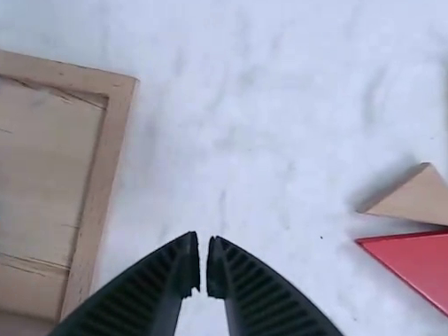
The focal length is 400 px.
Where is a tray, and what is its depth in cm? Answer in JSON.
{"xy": [99, 198], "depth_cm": 17.1}
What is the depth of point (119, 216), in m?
0.175
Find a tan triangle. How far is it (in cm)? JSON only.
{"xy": [422, 201], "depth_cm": 15.8}
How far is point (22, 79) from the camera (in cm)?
17.1
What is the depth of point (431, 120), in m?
0.165
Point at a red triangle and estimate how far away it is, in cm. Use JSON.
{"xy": [440, 269], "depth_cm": 16.0}
